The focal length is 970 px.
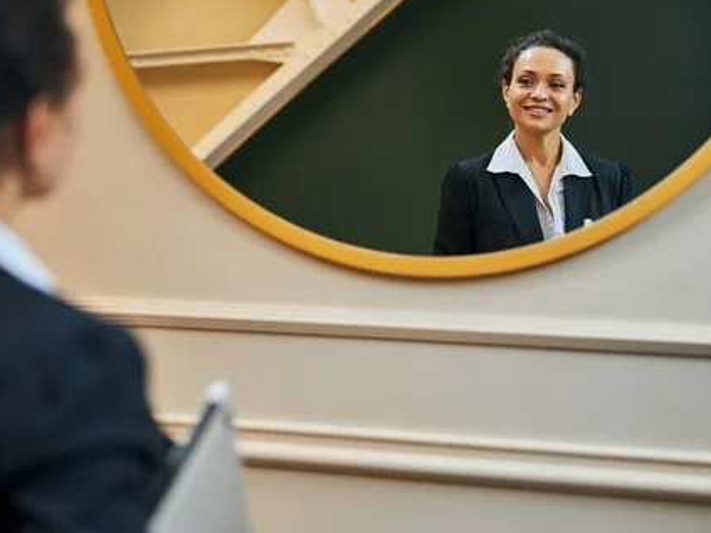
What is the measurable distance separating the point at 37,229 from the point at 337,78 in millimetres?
560

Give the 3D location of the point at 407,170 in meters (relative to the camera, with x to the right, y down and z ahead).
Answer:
(0.08, -0.14, 1.42)

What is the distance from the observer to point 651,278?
1372 mm

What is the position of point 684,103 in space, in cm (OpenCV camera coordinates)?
(43, -21, 131)

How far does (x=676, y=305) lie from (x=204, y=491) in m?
0.84

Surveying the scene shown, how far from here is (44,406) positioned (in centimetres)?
61

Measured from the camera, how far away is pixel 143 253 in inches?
60.6

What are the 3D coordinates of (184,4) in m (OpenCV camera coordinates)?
(-0.26, -0.40, 1.47)

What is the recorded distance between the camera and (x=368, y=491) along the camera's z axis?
1502mm

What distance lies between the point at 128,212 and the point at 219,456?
81 centimetres

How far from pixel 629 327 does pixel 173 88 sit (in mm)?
759

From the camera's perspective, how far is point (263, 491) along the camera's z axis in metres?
1.54

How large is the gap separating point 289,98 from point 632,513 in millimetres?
779

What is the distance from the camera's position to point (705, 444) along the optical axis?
139 centimetres

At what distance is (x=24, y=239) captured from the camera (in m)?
1.57

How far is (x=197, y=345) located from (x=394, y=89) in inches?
20.0

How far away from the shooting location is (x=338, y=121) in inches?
55.9

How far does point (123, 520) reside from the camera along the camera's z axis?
627 millimetres
